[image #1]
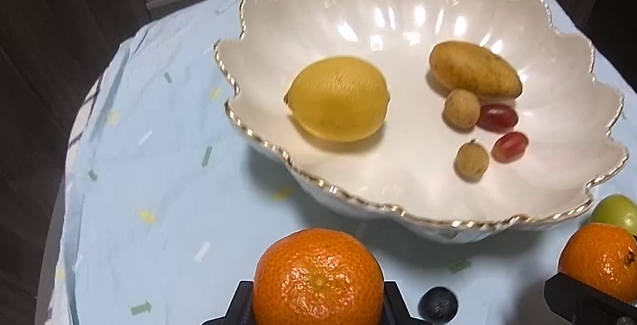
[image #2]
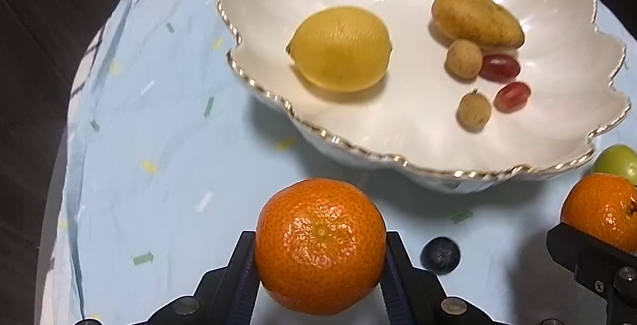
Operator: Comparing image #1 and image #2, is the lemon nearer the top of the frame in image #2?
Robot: yes
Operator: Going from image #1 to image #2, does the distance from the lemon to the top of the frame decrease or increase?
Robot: decrease
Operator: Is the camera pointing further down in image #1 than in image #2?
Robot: no
